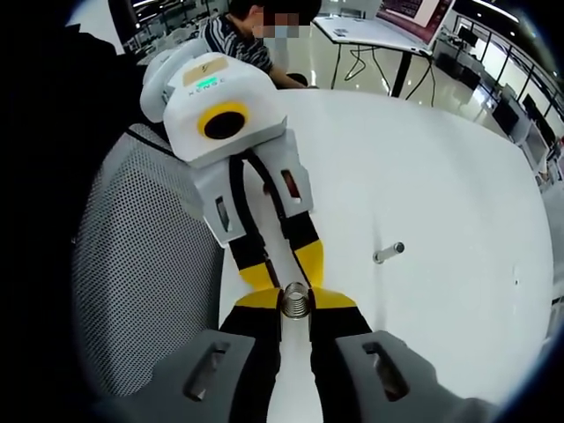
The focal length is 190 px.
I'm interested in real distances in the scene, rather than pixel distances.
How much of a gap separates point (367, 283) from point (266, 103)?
212 mm

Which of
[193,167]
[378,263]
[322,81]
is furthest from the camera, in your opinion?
[322,81]

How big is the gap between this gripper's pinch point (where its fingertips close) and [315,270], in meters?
0.023

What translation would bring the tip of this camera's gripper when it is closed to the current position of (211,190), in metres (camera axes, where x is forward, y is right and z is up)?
(0.002, -0.060, 0.074)

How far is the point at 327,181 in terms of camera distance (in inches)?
10.33

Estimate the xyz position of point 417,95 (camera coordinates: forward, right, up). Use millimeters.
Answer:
(1383, 1387, 1212)

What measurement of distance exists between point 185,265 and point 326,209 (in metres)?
0.193

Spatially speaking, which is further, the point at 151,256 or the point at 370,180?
the point at 370,180

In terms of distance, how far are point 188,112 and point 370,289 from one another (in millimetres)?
239

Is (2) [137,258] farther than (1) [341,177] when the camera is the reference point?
No

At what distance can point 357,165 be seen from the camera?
0.892 feet

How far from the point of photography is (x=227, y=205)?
128 millimetres

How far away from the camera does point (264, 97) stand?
0.081 m

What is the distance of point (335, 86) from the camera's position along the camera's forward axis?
4.942 ft

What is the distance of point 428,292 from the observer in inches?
7.07

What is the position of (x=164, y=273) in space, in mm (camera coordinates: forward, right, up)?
(162, -137, -73)

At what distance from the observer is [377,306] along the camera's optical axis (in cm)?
18.4

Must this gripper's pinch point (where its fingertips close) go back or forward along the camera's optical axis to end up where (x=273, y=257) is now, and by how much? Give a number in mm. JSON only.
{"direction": "forward", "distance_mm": 95}

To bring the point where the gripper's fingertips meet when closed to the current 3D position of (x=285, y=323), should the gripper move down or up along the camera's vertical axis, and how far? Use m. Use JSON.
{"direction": "down", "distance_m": 0.072}

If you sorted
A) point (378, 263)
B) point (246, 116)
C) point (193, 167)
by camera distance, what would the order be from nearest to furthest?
point (246, 116) < point (193, 167) < point (378, 263)

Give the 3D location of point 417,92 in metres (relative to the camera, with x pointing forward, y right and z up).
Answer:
(1.401, 1.419, 1.270)

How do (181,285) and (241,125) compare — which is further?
(181,285)

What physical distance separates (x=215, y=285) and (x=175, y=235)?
0.092m

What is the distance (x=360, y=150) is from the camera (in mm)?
284

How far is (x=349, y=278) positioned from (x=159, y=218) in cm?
22.7

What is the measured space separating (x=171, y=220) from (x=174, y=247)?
0.030 metres

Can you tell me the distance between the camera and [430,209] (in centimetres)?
23.0
